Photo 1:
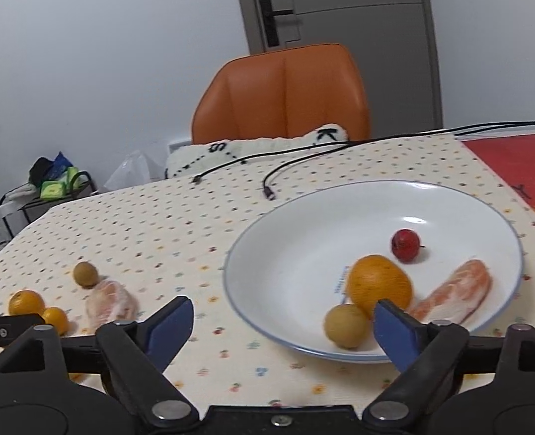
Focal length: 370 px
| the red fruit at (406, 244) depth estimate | 10.4 in |
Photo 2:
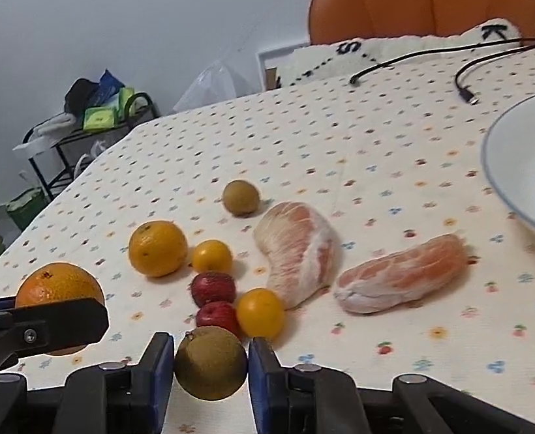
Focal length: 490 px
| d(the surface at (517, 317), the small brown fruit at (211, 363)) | 6.1 in |
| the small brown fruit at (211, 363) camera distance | 4.8 in |
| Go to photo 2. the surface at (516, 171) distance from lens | 10.3 in |
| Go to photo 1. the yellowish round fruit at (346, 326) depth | 7.8 in |
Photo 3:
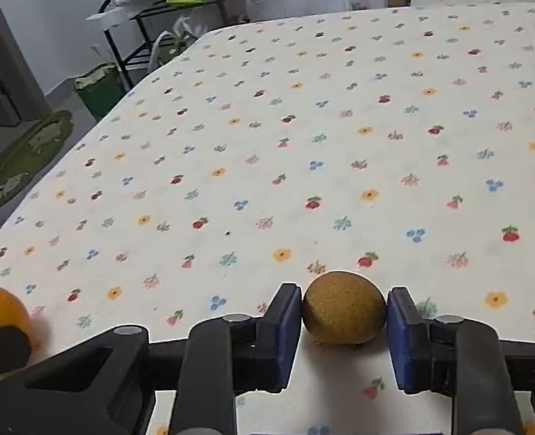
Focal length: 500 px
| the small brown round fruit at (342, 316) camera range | 5.3 in |
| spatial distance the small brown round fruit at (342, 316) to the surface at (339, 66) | 8.9 in |
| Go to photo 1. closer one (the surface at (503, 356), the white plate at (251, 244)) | the surface at (503, 356) |
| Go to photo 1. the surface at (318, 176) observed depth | 18.8 in |
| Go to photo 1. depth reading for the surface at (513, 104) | 39.0 in |
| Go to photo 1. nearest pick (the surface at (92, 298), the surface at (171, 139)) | the surface at (92, 298) |
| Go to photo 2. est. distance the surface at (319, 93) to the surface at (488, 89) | 7.7 in |
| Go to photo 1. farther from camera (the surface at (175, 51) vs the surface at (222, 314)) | the surface at (175, 51) |
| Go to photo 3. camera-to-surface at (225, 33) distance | 17.3 in |
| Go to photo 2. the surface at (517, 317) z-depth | 8.0 in |
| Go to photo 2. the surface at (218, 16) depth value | 69.1 in |
